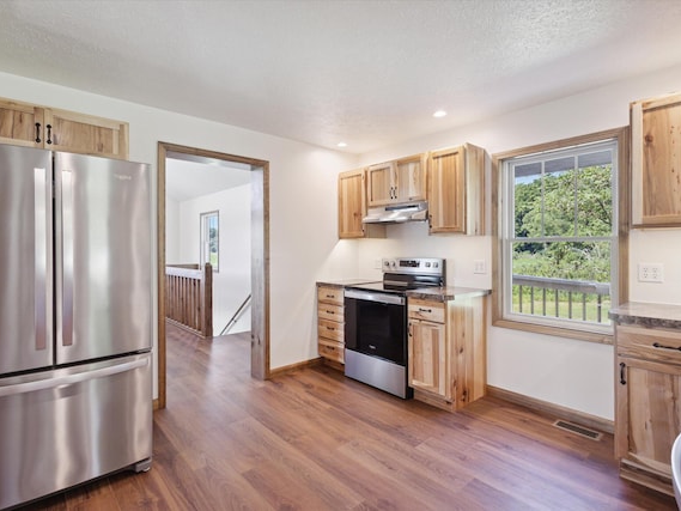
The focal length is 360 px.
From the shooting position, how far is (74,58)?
2.25 m

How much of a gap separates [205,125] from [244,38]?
149 cm

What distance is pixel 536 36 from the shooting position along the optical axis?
2025mm

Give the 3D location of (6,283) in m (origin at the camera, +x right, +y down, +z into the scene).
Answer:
(-1.63, 0.13, 1.77)

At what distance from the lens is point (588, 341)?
2.73 m

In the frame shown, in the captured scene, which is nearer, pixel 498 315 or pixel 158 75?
pixel 158 75

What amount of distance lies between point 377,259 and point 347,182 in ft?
3.20

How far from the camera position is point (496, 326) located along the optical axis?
326cm

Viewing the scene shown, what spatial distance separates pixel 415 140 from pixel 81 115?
9.73 feet

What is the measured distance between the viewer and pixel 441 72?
2.44m

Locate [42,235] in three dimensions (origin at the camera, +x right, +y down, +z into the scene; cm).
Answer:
(-152, -10, 186)

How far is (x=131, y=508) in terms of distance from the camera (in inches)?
74.8

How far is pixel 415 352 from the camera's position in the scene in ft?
10.3

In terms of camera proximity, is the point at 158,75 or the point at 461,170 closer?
the point at 158,75

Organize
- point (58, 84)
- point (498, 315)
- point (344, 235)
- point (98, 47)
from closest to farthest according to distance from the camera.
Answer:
1. point (98, 47)
2. point (58, 84)
3. point (498, 315)
4. point (344, 235)

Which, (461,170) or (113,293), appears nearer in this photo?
(113,293)

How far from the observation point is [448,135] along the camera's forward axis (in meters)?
3.62

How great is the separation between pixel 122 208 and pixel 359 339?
2385 mm

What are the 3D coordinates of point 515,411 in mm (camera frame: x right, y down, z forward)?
(1437, 1278, 2987)

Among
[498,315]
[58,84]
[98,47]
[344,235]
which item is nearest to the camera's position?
[98,47]

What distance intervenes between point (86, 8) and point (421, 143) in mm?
2958

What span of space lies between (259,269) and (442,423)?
2.23 meters

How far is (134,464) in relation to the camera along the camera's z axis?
2.18 meters
